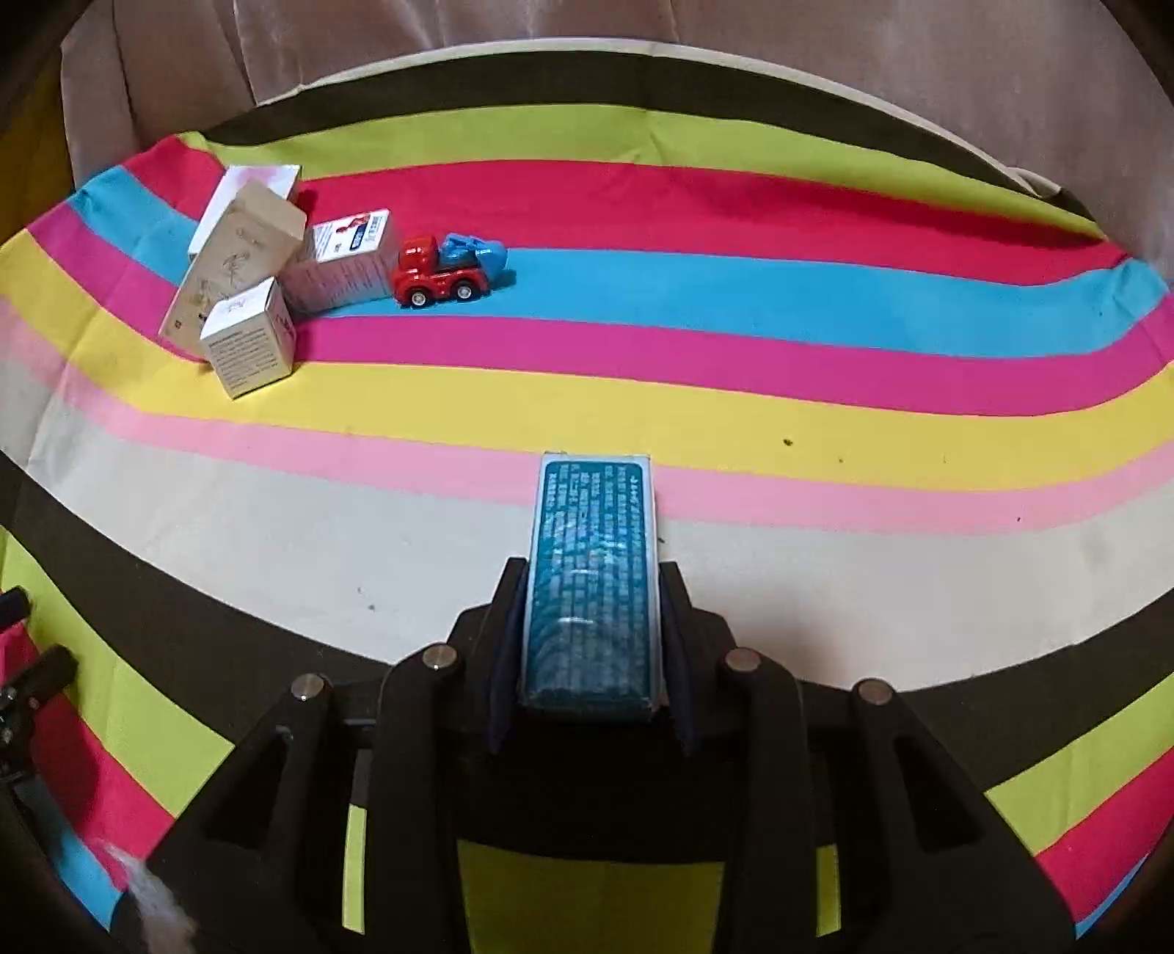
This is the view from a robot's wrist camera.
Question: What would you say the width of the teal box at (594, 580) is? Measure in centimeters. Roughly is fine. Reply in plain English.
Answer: The breadth of the teal box at (594, 580) is about 3 cm.

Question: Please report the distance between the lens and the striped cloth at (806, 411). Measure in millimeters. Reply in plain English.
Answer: Looking through the camera, the striped cloth at (806, 411) is about 173 mm away.

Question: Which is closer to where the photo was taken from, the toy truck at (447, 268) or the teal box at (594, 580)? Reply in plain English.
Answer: Of the toy truck at (447, 268) and the teal box at (594, 580), the lower depth value goes to the teal box.

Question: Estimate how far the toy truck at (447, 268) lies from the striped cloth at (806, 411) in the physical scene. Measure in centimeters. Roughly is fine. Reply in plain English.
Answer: The real-world distance between the striped cloth at (806, 411) and the toy truck at (447, 268) is approximately 19 cm.

